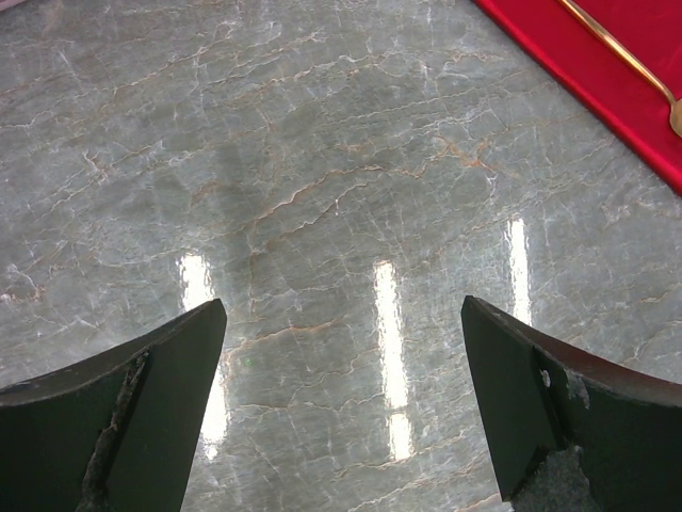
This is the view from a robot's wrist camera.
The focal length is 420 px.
For this image, determine the depth of the spot at (637, 288). (Unit: cm)
37.0
For this image, determine the depth of the spot at (191, 286). (Unit: cm)
29.3
For this image, determine the depth of the spot at (440, 249). (Unit: cm)
33.0
